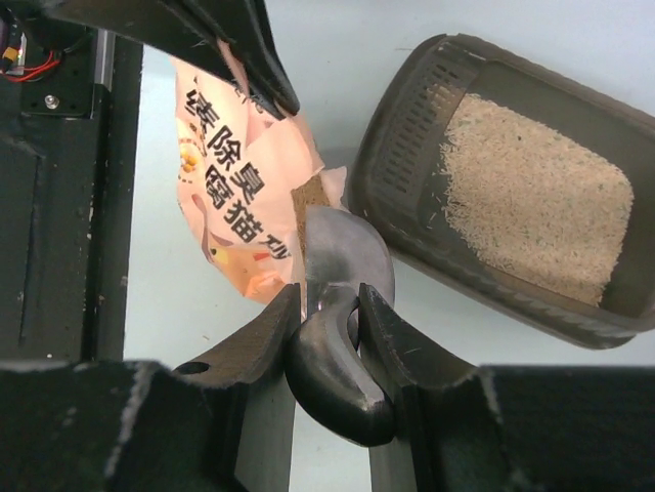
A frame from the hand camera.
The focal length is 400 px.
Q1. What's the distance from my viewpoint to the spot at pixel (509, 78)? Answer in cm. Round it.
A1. 45 centimetres.

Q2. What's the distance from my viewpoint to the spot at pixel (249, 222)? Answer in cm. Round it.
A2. 28 centimetres.

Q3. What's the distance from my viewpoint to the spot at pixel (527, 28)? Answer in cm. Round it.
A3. 52 centimetres.

